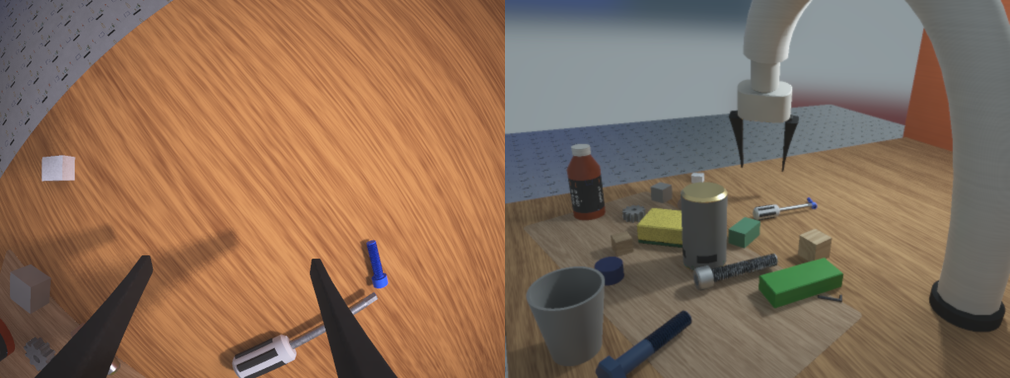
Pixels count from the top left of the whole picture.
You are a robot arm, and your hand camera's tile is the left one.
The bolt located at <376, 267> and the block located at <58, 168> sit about 261 mm from each other.
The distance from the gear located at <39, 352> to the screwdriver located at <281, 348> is 248 mm.
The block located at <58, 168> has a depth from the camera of 177 mm.
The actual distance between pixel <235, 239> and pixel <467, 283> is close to 230 mm.
